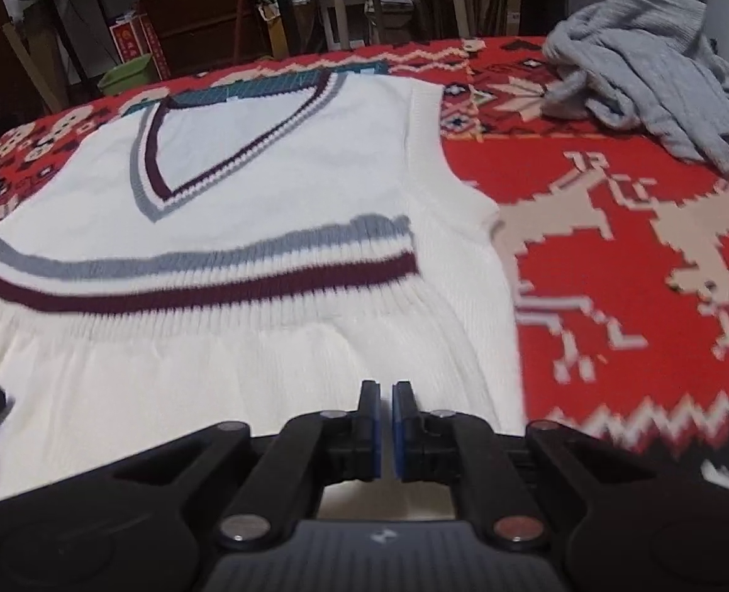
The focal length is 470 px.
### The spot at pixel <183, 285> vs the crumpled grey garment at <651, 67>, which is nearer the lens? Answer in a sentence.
From the camera's viewpoint, the closer of the spot at pixel <183, 285> and the crumpled grey garment at <651, 67> is the spot at pixel <183, 285>.

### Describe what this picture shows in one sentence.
A black two-fingered gripper is over a white V-neck knitted vest with grey and maroon stripes, laid on a red patterned cloth with a crumpled grey garment nearby.

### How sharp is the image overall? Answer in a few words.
Somewhat soft and slightly blurry

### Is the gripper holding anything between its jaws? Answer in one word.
No

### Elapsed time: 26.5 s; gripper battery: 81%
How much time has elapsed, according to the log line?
The elapsed time is 26.5 s.

